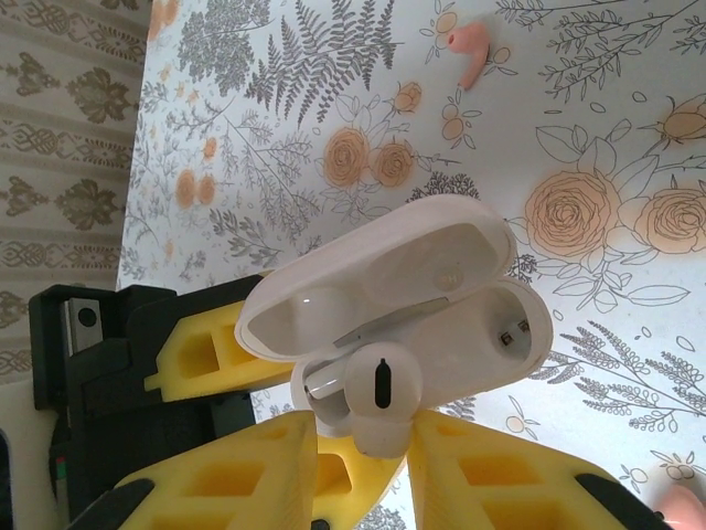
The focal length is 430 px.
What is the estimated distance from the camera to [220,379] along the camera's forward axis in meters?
0.106

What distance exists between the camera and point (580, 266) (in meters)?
0.192

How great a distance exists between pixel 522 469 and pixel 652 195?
0.156 meters

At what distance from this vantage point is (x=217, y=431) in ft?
0.448

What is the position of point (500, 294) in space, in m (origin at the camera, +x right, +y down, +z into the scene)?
(0.031, 0.006, 0.093)

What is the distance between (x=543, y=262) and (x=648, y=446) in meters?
0.086

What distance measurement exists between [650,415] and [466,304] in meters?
0.136

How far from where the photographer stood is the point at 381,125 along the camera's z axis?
0.881ft

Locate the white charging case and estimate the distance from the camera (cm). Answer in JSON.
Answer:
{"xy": [485, 320], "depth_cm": 9.3}

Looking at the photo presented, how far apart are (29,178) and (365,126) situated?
18.51 inches

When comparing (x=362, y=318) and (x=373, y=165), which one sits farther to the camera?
(x=373, y=165)

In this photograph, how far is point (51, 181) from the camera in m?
0.534

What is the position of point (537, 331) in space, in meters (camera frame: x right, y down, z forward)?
(0.038, 0.014, 0.090)

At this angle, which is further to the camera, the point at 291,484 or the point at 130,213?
the point at 130,213

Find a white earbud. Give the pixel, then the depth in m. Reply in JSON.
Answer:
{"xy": [381, 387], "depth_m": 0.086}

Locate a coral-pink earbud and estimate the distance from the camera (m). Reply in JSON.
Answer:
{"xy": [472, 50], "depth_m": 0.220}

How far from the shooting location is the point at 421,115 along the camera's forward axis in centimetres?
24.9

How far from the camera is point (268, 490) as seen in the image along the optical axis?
6.1 cm

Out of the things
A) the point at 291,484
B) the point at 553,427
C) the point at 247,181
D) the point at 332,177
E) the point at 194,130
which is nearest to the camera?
the point at 291,484

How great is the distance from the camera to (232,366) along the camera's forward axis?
0.344 ft
